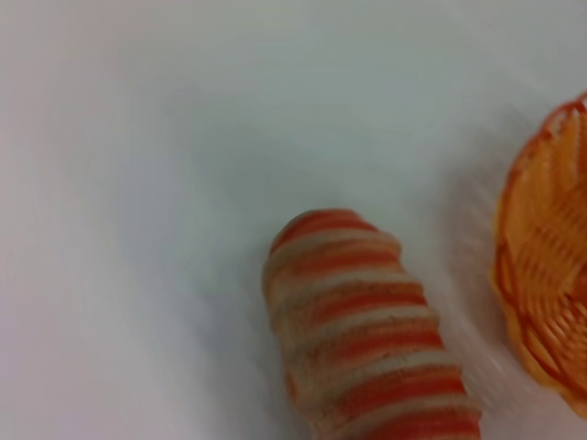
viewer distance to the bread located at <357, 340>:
7.2 inches
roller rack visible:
no
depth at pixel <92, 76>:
10.4 inches
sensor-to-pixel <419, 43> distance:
13.0 inches
